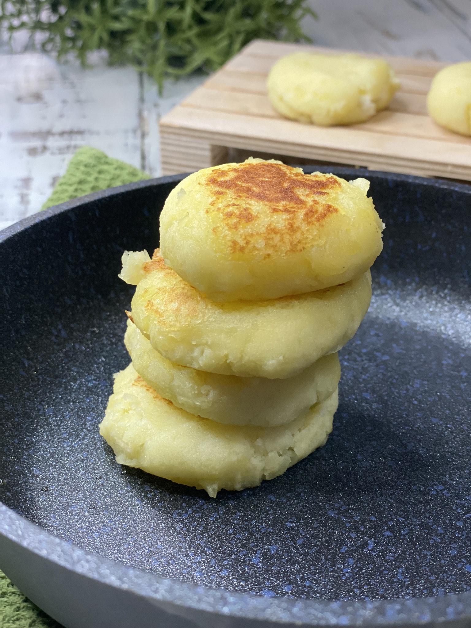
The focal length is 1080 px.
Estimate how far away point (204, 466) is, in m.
0.338
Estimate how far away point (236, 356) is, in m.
0.313
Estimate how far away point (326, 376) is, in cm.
34.7
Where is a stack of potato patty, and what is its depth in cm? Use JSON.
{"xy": [240, 324], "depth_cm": 31.6}
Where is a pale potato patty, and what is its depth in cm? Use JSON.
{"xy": [244, 324], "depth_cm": 31.6}
